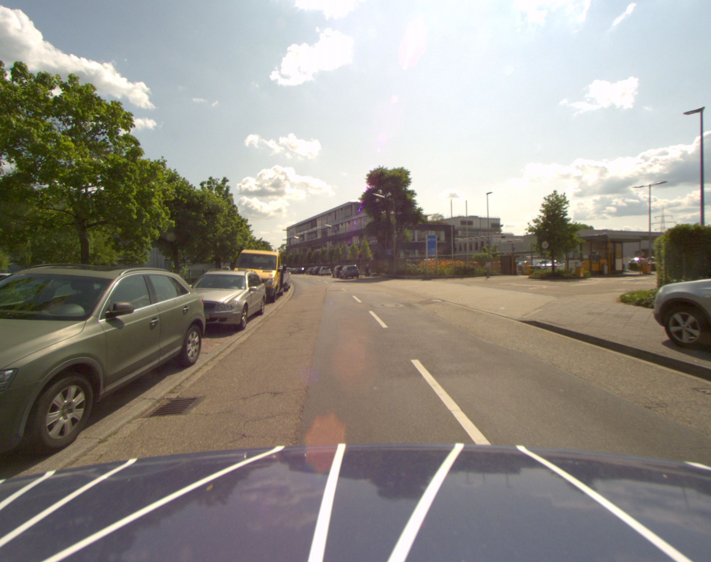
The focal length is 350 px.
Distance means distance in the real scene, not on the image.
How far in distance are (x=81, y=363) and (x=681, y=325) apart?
8004 mm

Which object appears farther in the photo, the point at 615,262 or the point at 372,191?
the point at 372,191

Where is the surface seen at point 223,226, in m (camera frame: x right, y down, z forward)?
(-10.21, -4.19, 26.28)

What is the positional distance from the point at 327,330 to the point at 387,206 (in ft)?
110

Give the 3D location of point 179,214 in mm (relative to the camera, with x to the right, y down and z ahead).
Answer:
(-10050, -3757, 19289)

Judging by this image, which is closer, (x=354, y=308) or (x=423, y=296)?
(x=354, y=308)

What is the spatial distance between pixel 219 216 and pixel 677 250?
72.9ft

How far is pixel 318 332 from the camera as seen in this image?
886cm

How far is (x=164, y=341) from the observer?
4.65 m

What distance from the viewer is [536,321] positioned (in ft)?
30.8

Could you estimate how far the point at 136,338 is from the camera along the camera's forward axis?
4008 mm

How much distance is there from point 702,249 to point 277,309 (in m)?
14.0

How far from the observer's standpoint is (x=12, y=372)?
8.69 feet

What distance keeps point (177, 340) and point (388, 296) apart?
13.8m

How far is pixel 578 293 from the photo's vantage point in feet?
54.4

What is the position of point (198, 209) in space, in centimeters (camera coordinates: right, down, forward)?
(-941, -425, 2027)

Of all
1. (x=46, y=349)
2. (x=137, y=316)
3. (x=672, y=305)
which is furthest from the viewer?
(x=672, y=305)

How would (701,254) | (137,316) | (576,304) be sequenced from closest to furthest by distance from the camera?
(137,316) < (701,254) < (576,304)

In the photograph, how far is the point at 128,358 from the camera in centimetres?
392

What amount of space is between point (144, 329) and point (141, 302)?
438mm

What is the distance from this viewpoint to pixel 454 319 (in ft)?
34.2

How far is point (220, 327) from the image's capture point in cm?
806

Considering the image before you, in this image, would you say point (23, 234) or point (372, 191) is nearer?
point (23, 234)
